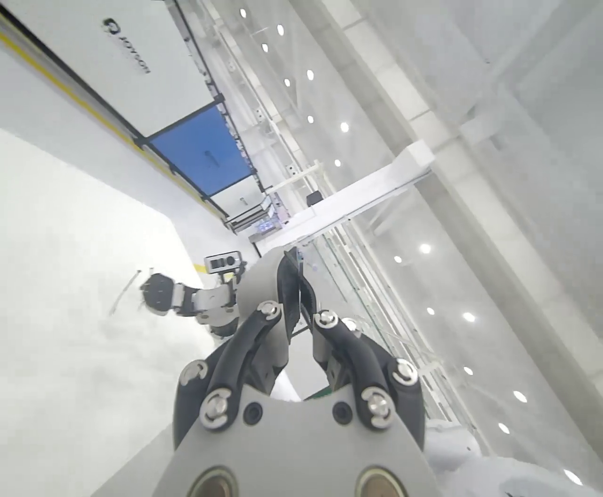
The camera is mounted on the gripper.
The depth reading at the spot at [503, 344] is 3.05 m.
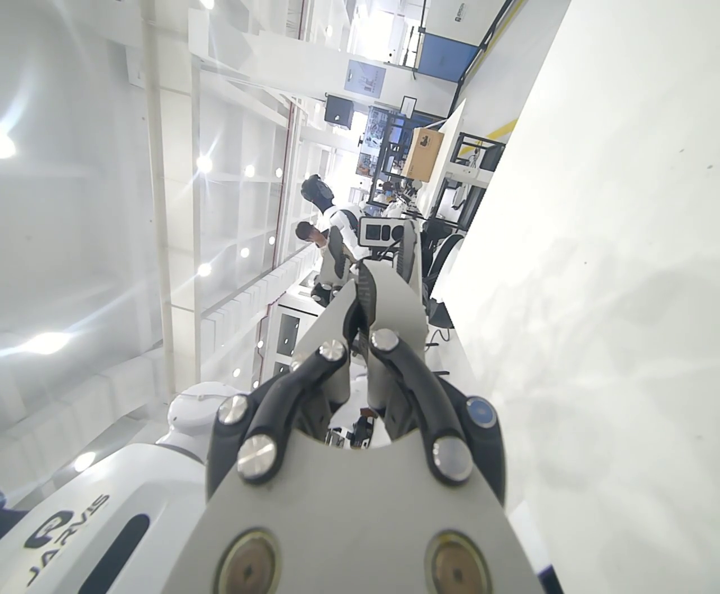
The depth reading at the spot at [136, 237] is 3.37 m.
